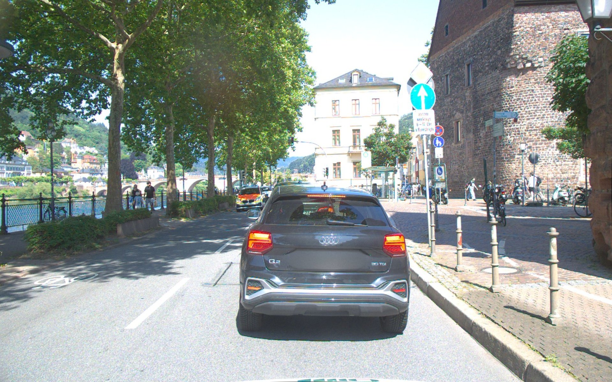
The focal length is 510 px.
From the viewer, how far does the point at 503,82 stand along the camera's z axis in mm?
40485

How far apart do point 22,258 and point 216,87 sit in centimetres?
2524

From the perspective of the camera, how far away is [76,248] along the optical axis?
12957 mm

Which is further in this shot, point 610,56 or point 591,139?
point 591,139

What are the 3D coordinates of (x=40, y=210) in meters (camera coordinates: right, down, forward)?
(-10.37, 0.82, 19.71)

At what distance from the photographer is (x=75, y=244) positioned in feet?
42.6

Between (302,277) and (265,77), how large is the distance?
2357 centimetres

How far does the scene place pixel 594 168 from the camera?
8.00 meters

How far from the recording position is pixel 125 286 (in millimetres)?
8142

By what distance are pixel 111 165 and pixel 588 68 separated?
15.7m

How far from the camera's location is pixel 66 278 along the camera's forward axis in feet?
30.7

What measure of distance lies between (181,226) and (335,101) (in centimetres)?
4985

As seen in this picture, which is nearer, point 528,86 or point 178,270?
point 178,270

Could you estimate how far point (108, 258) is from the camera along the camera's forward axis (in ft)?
39.5

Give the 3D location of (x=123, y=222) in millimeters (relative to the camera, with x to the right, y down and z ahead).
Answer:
(-6128, 1068, 16812)

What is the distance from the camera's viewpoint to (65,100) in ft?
77.2

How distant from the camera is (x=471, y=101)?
45812 mm

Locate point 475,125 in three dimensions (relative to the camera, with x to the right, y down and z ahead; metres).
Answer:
(14.40, -5.24, 45.14)

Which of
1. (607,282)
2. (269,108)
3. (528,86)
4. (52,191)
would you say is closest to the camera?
(607,282)

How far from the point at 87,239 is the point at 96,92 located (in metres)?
13.7

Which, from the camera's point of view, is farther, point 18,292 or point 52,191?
point 52,191

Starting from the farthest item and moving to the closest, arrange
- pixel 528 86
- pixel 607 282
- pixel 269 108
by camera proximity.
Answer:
1. pixel 528 86
2. pixel 269 108
3. pixel 607 282

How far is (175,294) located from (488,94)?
40.2 m
